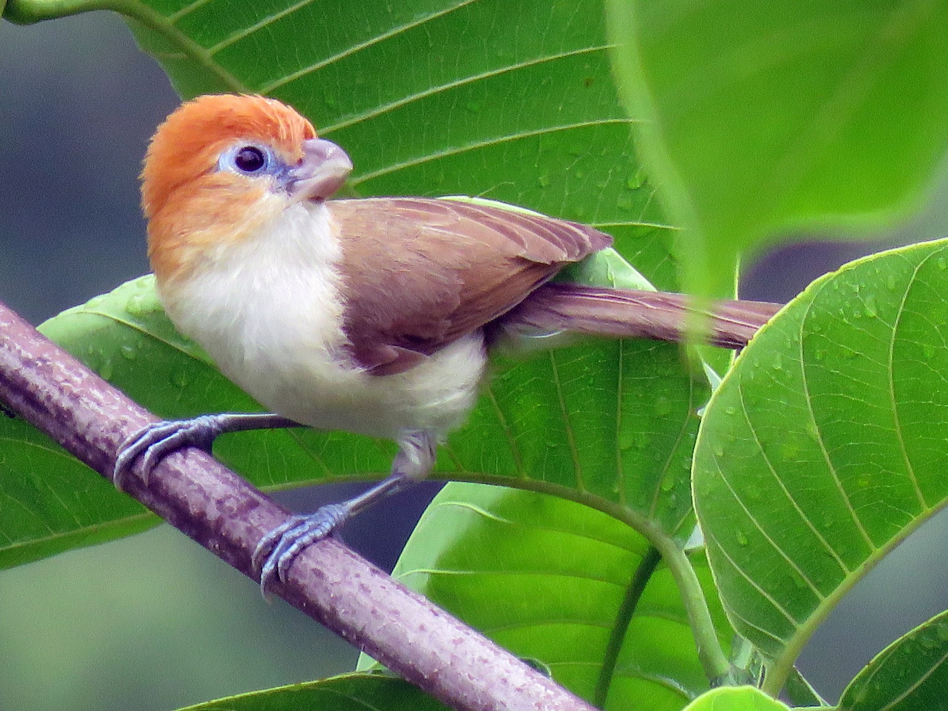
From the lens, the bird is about 404 mm away.
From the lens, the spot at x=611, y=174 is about 393 mm away.
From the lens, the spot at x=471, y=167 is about 395 mm away.
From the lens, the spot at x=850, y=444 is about 312 mm away.
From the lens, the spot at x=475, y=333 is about 422 mm away.
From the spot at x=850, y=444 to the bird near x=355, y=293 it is 140 mm.
